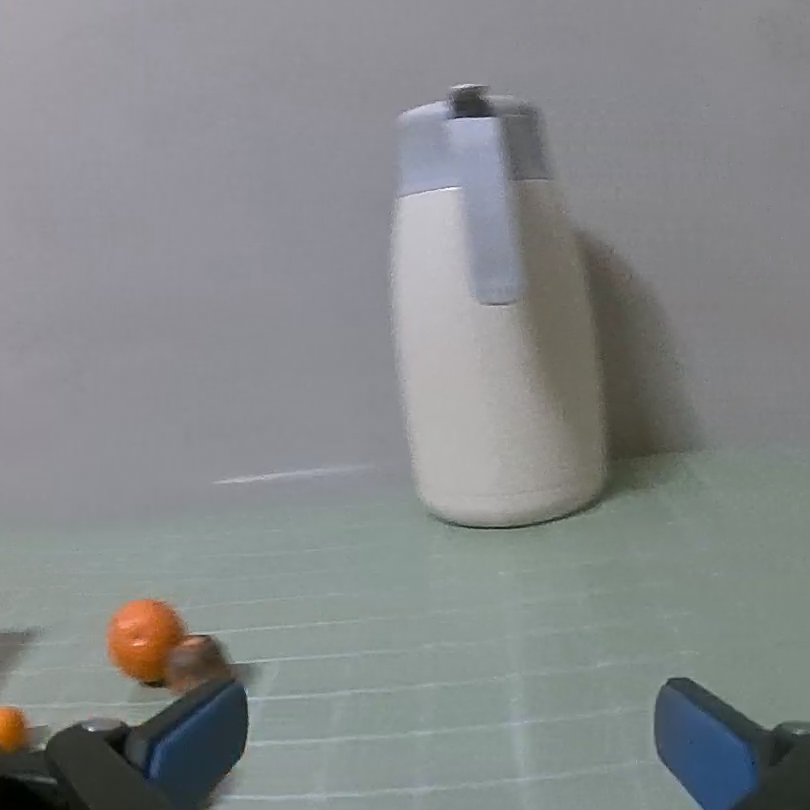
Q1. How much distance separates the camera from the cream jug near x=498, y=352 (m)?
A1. 0.428 m

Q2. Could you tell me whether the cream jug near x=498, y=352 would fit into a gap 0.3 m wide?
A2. yes

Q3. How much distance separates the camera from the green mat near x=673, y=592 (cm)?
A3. 36.1 cm

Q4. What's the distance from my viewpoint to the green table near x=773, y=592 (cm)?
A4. 34.5 cm

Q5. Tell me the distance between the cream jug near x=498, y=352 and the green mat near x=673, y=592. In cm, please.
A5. 17.1 cm

